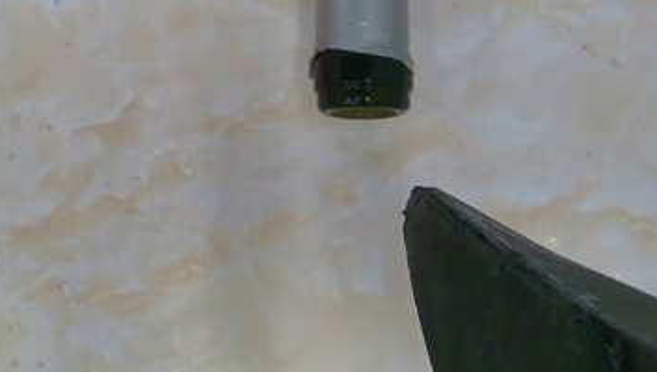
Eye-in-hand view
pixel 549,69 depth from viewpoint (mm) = 278
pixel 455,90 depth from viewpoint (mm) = 279
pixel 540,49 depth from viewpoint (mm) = 278
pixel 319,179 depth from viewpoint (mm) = 279
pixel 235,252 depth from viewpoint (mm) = 279
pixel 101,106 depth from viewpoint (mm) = 286
